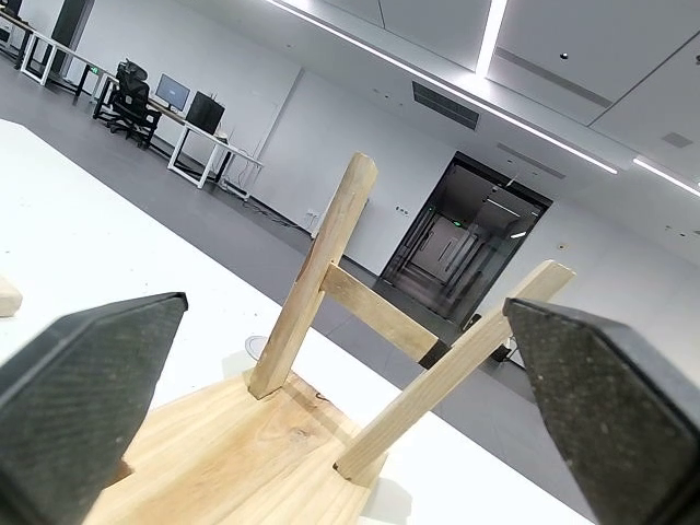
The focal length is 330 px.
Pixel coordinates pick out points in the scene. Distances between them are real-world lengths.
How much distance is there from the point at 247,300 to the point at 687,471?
1.491 feet

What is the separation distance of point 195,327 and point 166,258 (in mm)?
155

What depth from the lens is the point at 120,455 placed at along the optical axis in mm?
69

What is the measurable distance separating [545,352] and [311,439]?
0.222 m

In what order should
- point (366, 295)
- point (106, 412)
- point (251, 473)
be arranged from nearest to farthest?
point (106, 412), point (251, 473), point (366, 295)

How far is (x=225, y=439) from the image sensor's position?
0.212 m

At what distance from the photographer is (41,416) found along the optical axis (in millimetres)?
50

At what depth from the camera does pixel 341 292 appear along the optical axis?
0.875 ft

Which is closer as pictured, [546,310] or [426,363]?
[546,310]

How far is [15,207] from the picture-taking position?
35.2 centimetres

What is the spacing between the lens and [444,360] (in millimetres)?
228

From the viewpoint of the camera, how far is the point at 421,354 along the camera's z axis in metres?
0.246

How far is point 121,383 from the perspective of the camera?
68mm

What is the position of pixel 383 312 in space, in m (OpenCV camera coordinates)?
(0.027, 0.025, 0.257)

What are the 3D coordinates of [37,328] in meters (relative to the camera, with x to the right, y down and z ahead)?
(-0.212, 0.033, 0.225)

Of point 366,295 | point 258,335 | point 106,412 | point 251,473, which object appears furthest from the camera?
point 258,335

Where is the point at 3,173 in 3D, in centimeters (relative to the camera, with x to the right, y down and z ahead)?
(-42.5, -13.2, 40.1)

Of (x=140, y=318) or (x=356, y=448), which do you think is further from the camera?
(x=356, y=448)

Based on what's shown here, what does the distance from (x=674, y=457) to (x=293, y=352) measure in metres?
0.259

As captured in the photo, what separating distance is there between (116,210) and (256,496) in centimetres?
47.7

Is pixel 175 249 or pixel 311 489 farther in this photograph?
pixel 175 249

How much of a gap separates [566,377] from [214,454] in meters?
0.197

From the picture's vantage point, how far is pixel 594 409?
61mm
